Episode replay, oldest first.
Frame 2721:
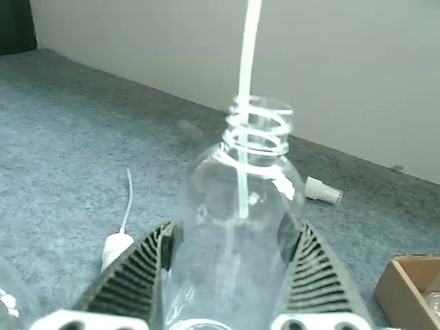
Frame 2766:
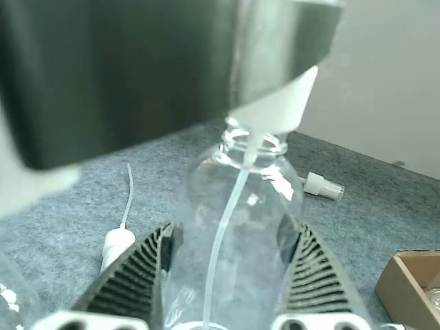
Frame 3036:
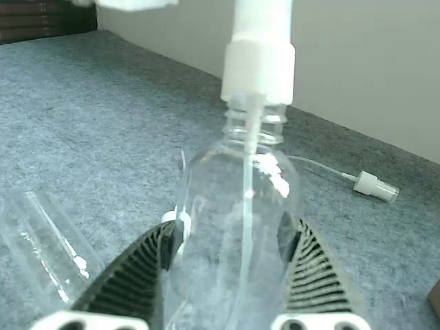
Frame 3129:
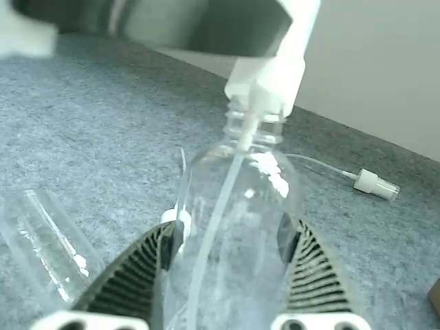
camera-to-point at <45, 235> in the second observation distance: 10 in
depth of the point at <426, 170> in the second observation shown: 16 in
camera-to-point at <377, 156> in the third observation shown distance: 16 in
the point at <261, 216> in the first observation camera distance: 4 in
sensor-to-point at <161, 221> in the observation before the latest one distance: 11 in
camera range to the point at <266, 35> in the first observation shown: 17 in
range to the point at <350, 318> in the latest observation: 4 in
